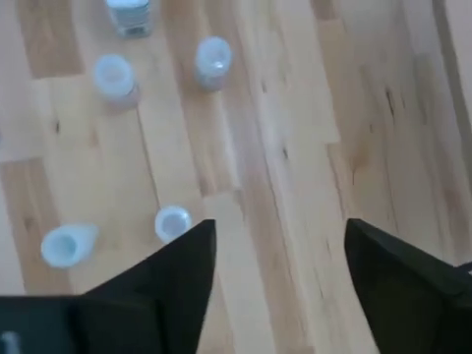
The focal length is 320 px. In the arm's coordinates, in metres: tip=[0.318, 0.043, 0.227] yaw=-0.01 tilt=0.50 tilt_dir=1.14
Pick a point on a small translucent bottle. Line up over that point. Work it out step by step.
Small translucent bottle: at (214, 54)
Where the gripper would land: (213, 218)
Gap right in the image ≈ -0.007 m
Gap up in the image ≈ 0.149 m
Image right, in the arm's axes = (cos(yaw), sin(yaw)) = (cos(-0.01), sin(-0.01)) = (1.000, -0.010)
Image up, in the arm's axes = (-sin(yaw), cos(yaw)) = (0.010, 1.000)
Move = gap right × image right + gap up × image up = -0.007 × (1.000, -0.010) + 0.149 × (0.010, 1.000) = (-0.006, 0.149) m
Target = tip + move = (0.318, 0.043) + (-0.006, 0.149) = (0.312, 0.192) m
Distance to move = √((-0.006)² + 0.149²) = 0.149 m
Already lined up (within 0.02 m)? 0.149 ≥ 0.02, so no
